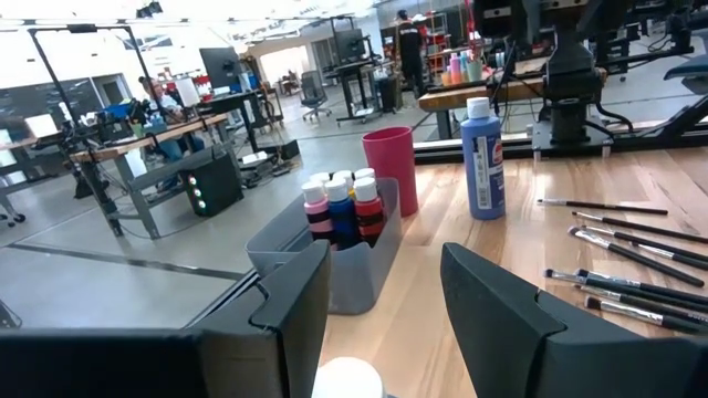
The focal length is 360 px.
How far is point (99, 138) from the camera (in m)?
2.87
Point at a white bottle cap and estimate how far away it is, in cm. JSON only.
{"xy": [337, 191], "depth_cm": 44.4}
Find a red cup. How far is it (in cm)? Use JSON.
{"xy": [389, 142], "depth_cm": 51.1}
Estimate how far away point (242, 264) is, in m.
2.36
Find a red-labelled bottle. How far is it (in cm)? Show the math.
Position in the image: (367, 203)
Endpoints: (356, 214), (383, 209)
Apparent span = √((383 − 356)² + (214 − 209)²) = 27 px
Real span ≈ 3.4 cm
Distance = focal length × real span / apparent span = 360 × 3.4 / 27 = 45.3 cm
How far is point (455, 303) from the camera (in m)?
0.10
